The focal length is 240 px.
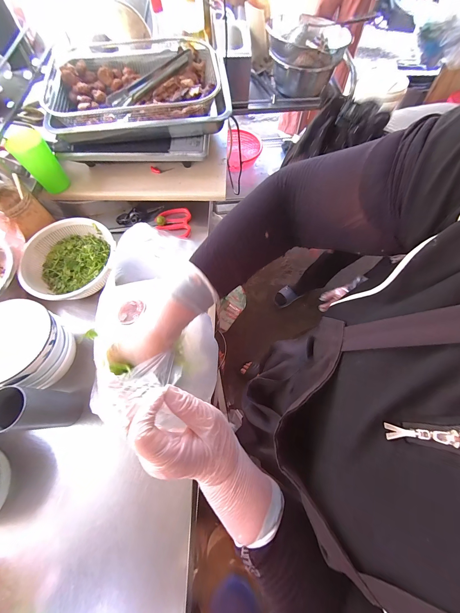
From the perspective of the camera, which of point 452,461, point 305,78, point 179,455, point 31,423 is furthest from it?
point 305,78

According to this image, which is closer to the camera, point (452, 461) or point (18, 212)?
point (452, 461)

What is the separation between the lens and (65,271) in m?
0.54

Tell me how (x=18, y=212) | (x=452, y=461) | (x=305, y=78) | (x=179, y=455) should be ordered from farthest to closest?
(x=305, y=78), (x=18, y=212), (x=179, y=455), (x=452, y=461)

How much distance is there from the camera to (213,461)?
221mm

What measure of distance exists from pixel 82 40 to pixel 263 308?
115.9 cm

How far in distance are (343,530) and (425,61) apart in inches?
106.86

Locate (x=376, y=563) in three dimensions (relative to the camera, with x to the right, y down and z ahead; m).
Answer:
(0.096, 0.169, 0.158)

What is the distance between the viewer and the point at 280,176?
0.28 meters

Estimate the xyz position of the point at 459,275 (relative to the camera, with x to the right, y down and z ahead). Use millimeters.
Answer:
(142, -19, 149)

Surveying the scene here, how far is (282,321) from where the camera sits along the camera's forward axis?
1305 mm

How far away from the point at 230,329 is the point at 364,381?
3.442 ft

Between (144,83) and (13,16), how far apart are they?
29.9 centimetres

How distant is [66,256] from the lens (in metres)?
0.55

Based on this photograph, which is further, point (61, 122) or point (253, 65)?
point (253, 65)

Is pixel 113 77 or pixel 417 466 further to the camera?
pixel 113 77

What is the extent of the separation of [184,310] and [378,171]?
22.5 cm

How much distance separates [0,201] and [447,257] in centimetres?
75.7

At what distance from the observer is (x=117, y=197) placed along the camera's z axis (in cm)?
57.5

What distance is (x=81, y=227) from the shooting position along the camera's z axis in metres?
0.55

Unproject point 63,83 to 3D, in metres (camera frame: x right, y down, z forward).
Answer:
(-0.381, -0.509, 0.550)

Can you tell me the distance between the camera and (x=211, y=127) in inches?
20.62

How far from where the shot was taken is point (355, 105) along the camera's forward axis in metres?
0.37
